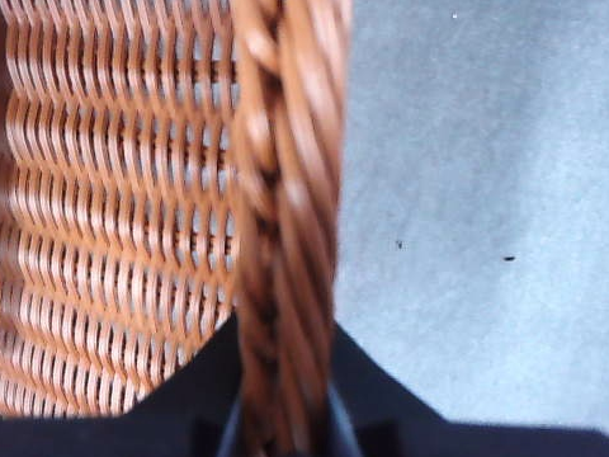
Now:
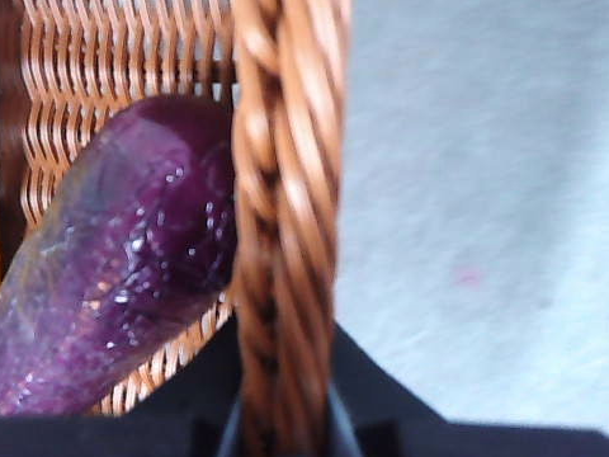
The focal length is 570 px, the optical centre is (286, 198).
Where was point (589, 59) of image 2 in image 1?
[420, 4]
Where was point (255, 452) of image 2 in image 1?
on the gripper
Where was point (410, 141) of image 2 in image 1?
hidden
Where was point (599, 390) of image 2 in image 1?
[453, 321]
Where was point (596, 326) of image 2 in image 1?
[446, 261]
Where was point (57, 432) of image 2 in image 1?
on the gripper
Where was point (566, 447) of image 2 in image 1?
on the gripper
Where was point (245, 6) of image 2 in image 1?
moved
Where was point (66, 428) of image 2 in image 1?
on the gripper
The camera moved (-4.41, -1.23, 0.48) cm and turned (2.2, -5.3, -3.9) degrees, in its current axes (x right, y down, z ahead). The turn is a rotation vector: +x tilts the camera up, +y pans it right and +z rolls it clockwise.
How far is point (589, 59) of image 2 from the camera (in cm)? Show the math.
In image 1: (420, 4)
Lens distortion: small
With the camera's turn undone = (420, 4) rotated by (-2.2, 5.3, 3.9) degrees = (488, 35)
Parallax in x = 488 − 589 = -101 px
Pixels from centre = 488 − 286 = 202 px
Depth = (focal length × move right − pixels from centre × move ahead) / parallax = (570 × (-4.41) − 202 × 0.48) / (-101) = (-2513.7 − 96.96) / (-101) = -2610.66 / (-101) = 25.8 cm
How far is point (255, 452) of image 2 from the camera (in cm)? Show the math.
In image 1: it moves with the camera, so can't triangulate
Depth ≈ 9.2 cm
